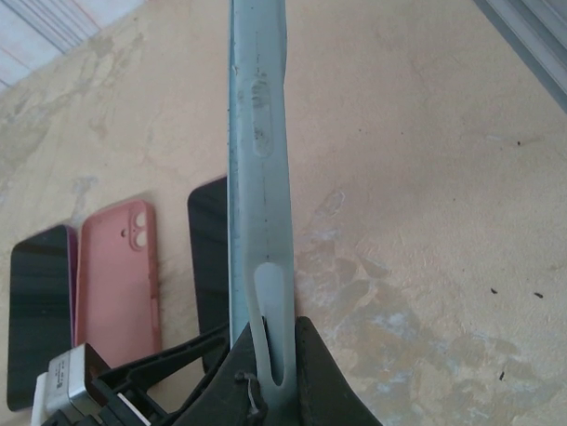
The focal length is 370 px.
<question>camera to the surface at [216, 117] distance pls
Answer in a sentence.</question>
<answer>The camera sees the surface at [216, 117] at a depth of 325 millimeters.</answer>
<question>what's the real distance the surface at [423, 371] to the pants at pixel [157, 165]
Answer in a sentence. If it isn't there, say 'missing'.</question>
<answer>missing</answer>
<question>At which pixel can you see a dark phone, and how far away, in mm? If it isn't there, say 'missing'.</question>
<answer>[39, 307], 311 millimeters</answer>
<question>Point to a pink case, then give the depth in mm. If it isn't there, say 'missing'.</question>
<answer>[119, 271], 305 millimeters</answer>
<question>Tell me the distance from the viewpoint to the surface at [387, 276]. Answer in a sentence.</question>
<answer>The surface at [387, 276] lies at roughly 239 millimeters from the camera.</answer>
